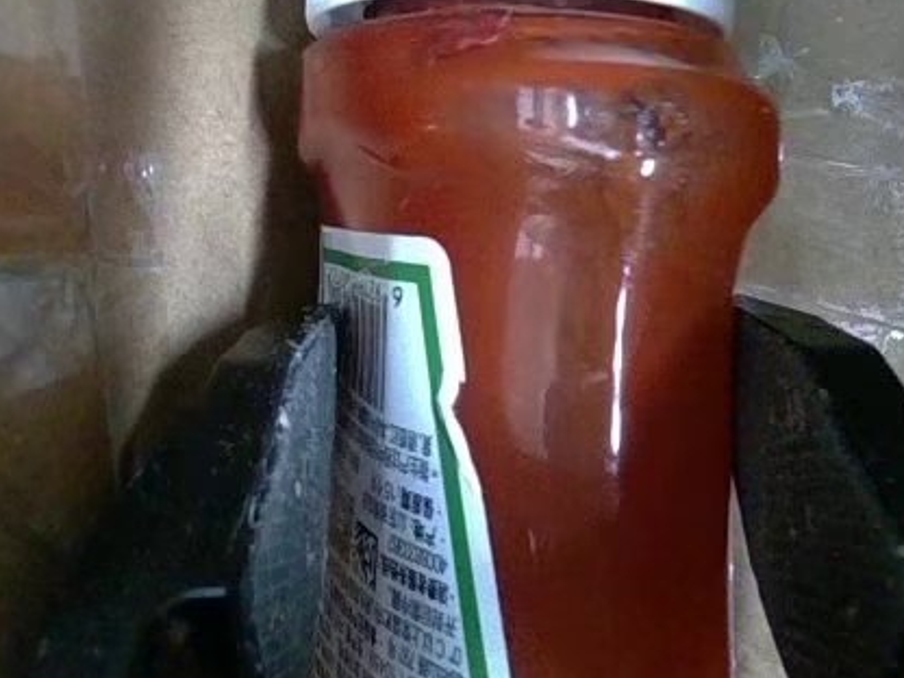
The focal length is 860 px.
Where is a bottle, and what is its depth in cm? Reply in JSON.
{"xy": [540, 142], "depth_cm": 7.7}
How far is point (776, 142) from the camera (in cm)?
8.7
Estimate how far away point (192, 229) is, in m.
0.101
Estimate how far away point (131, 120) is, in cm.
9.7
